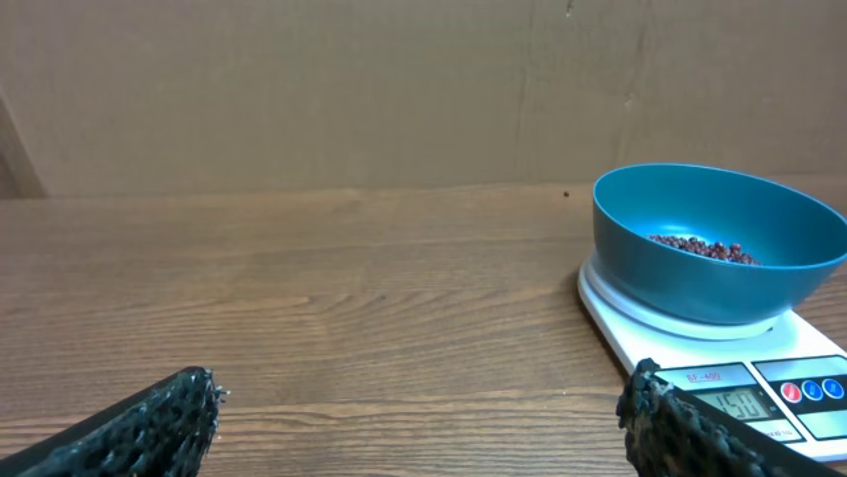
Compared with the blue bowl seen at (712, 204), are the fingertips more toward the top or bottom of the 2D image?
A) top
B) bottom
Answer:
B
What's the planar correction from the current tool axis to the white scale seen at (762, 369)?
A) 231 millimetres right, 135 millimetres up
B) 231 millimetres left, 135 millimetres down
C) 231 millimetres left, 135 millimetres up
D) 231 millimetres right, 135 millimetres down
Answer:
D
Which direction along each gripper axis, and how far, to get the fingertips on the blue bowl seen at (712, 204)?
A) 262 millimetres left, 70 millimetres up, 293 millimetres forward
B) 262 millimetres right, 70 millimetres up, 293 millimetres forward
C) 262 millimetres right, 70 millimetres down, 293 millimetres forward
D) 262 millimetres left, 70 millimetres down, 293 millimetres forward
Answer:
C
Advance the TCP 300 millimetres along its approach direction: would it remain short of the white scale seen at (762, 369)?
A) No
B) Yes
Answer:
A
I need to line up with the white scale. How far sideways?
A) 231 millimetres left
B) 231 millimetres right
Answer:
B
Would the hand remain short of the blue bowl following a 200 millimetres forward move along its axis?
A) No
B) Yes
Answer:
B
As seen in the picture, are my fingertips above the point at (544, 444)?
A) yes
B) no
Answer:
A
